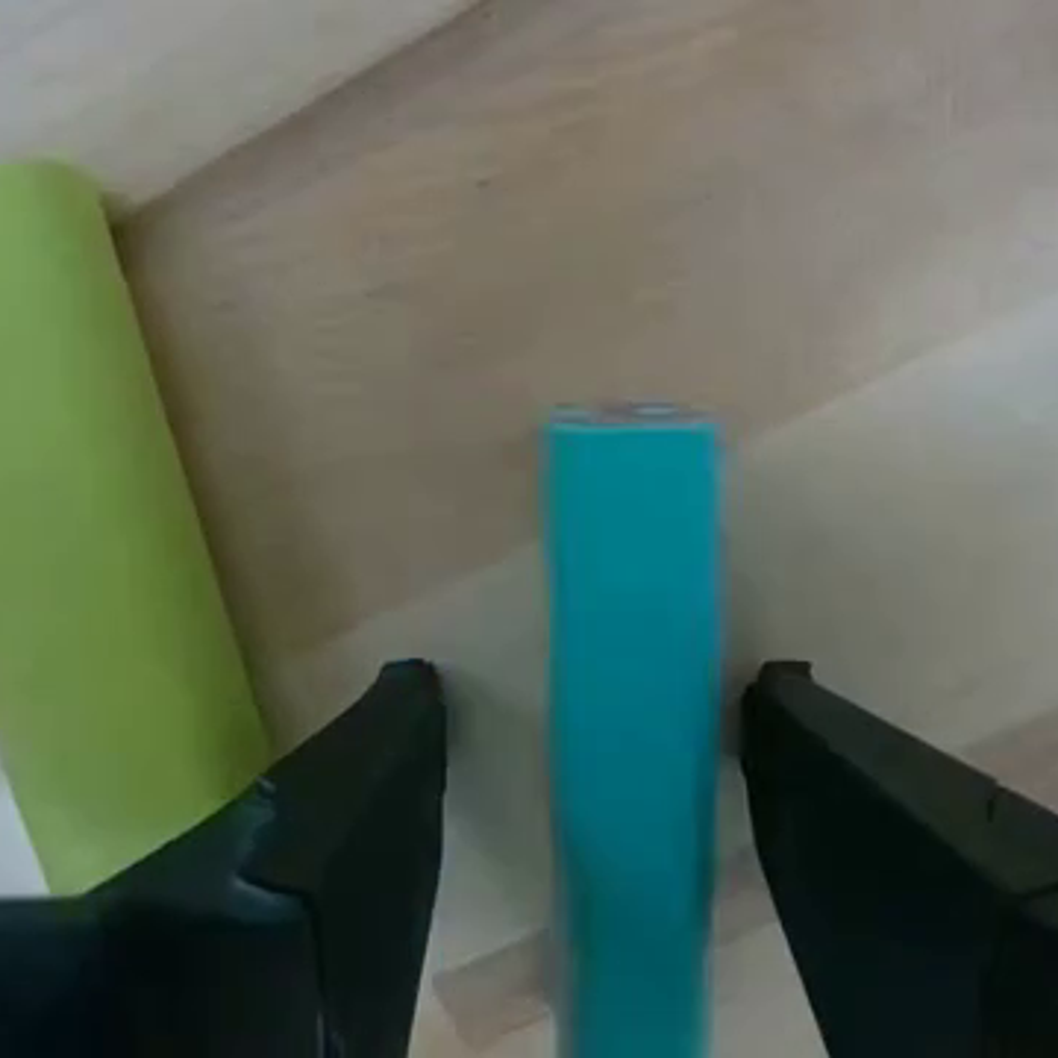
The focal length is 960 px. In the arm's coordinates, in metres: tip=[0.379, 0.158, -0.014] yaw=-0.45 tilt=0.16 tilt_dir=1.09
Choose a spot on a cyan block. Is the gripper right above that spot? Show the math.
Cyan block: at (633, 706)
Spot straight below the gripper: (599, 704)
Offset right in the image ≈ 0.001 m
Offset up in the image ≈ 0.007 m
Image right, in the arm's axes = (cos(yaw), sin(yaw)) = (cos(-0.45), sin(-0.45)) = (0.900, -0.435)
Image up, in the arm's axes = (-sin(yaw), cos(yaw)) = (0.435, 0.900)
Move = offset right × image right + offset up × image up = 0.001 × (0.900, -0.435) + 0.007 × (0.435, 0.900) = (0.004, 0.006) m
Goal = tip + move = (0.379, 0.158) + (0.004, 0.006) = (0.383, 0.164) m
Distance to move = √(0.004² + 0.006²) = 0.007 m
Lined up (within 0.02 m)? 0.007 < 0.02, so yes
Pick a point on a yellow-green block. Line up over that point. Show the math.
Yellow-green block: at (33, 504)
Spot straight below the gripper: (599, 704)
Offset right in the image ≈ -0.052 m
Offset up in the image ≈ 0.026 m
Image right, in the arm's axes = (cos(yaw), sin(yaw)) = (cos(-0.45), sin(-0.45)) = (0.900, -0.435)
Image up, in the arm's axes = (-sin(yaw), cos(yaw)) = (0.435, 0.900)
Move = offset right × image right + offset up × image up = -0.052 × (0.900, -0.435) + 0.026 × (0.435, 0.900) = (-0.035, 0.046) m
Goal = tip + move = (0.379, 0.158) + (-0.035, 0.046) = (0.344, 0.204) m
Distance to move = √((-0.035)² + 0.046²) = 0.058 m
Lined up before the move (within 0.02 m)? 0.058 ≥ 0.02, so no
